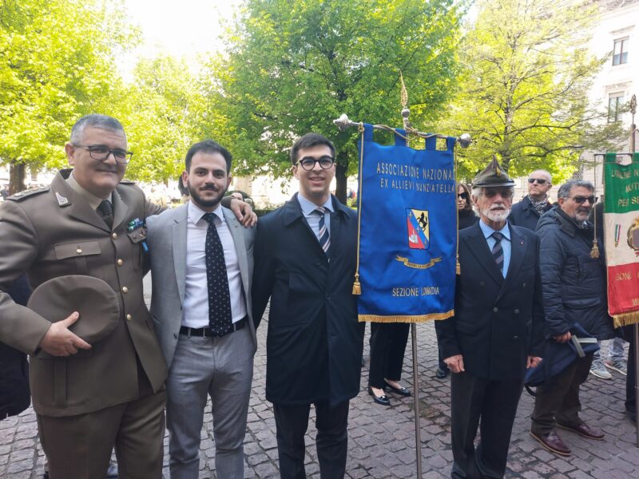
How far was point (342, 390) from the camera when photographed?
9.15ft

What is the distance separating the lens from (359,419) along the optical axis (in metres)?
4.27

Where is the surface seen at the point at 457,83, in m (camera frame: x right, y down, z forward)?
(4.92, -5.58, 15.23)

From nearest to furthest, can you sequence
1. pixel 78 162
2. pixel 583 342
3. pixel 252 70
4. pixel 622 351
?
1. pixel 78 162
2. pixel 583 342
3. pixel 622 351
4. pixel 252 70

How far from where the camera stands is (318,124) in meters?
13.2

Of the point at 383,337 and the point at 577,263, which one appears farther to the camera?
the point at 383,337

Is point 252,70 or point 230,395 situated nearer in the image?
point 230,395

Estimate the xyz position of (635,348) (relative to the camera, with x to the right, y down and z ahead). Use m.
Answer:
(3.07, 1.06, 4.14)

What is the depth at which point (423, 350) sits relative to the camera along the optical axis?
6.28m

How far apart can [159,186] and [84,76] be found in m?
25.8

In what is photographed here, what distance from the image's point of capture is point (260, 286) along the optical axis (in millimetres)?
2896

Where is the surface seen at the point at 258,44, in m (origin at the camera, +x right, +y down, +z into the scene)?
(-1.95, -6.24, 13.63)

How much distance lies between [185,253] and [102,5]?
60.0 feet

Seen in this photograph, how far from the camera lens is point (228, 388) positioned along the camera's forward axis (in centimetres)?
274

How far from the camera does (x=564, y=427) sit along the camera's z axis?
4.12 m

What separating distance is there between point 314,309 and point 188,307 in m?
0.78

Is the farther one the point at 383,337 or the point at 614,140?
the point at 614,140

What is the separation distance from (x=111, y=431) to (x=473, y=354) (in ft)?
7.74

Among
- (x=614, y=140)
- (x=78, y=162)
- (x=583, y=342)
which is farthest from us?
(x=614, y=140)

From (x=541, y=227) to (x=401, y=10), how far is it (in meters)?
11.5

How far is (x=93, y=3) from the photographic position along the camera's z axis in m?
16.0

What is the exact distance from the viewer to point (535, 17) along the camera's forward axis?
17750mm

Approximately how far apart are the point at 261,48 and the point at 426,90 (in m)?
5.43
